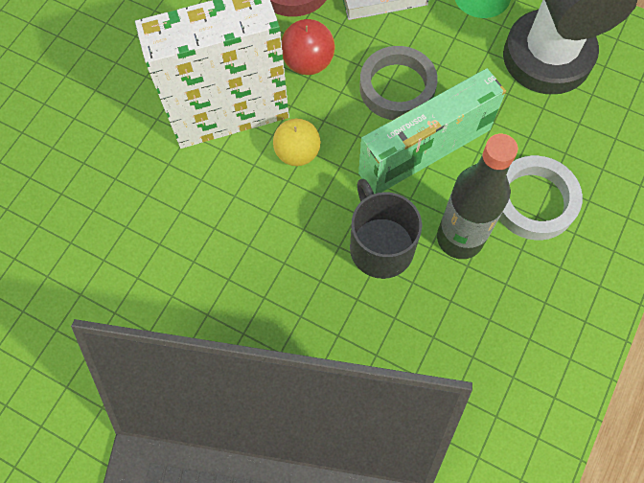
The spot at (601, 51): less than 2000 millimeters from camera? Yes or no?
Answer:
Yes
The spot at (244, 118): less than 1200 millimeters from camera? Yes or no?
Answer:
Yes
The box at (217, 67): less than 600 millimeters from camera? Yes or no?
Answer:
No
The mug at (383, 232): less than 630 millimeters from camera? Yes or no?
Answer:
No
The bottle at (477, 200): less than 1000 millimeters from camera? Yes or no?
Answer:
Yes
